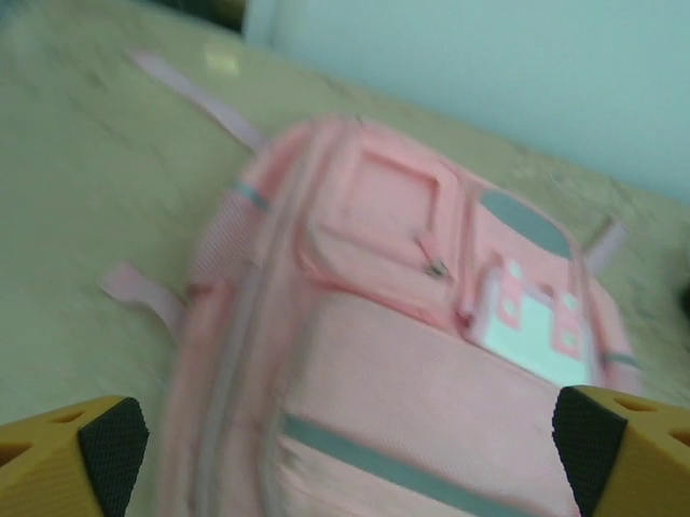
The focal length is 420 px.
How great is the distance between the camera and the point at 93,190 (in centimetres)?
32.6

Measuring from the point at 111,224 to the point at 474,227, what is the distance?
0.932ft

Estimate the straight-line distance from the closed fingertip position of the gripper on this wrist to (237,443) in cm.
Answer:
15.7

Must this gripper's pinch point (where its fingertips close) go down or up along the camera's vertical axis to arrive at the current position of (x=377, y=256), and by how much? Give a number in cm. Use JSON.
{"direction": "up", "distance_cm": 3.6}

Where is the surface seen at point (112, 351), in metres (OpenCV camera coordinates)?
(-0.151, 0.061, 0.277)

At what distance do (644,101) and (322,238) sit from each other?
53.5cm

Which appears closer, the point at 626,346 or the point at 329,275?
the point at 329,275

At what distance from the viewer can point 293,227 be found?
296 millimetres

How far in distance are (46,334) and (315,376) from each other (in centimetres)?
17.8

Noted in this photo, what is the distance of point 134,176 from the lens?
345 millimetres

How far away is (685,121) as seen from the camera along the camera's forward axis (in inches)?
22.89

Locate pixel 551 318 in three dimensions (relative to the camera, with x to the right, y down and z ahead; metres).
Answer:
(0.162, 0.046, 0.324)

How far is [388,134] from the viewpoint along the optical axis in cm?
36.7

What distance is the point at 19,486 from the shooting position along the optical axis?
0.061 meters

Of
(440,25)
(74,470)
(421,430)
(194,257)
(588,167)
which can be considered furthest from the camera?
(588,167)

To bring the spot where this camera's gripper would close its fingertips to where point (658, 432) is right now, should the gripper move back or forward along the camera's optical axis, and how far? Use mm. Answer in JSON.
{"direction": "back", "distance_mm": 25}

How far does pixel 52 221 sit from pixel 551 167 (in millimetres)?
587

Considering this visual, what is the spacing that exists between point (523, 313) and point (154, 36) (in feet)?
1.432

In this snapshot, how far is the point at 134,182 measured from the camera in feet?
1.120

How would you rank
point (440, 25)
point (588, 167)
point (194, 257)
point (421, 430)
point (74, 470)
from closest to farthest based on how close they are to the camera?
point (74, 470), point (421, 430), point (194, 257), point (440, 25), point (588, 167)

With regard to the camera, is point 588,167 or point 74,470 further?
point 588,167

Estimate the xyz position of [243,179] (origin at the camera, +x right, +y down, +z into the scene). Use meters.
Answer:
(-0.081, -0.065, 0.349)

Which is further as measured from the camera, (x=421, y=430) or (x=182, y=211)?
(x=182, y=211)

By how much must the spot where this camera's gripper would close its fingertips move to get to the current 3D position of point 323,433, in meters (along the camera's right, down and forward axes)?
(-0.011, 0.057, 0.128)

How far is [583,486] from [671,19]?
591 mm

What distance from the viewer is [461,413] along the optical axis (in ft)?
0.828

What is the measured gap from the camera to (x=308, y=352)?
0.241 meters
